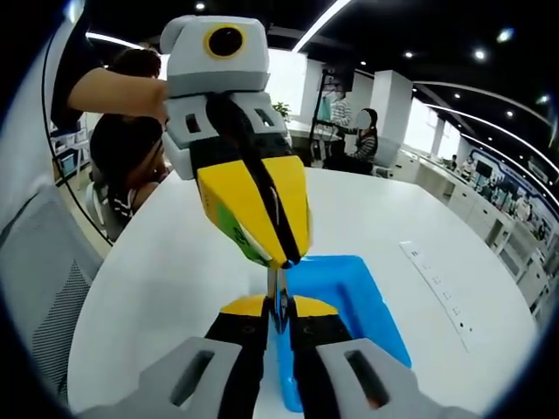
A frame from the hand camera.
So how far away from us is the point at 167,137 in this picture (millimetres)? 83 millimetres
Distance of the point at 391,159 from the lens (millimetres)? 1918 millimetres
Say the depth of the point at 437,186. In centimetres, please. 233.6 centimetres
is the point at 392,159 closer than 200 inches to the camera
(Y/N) Y
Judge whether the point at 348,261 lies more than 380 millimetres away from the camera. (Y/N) N
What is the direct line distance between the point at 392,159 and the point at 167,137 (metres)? 2.421 metres
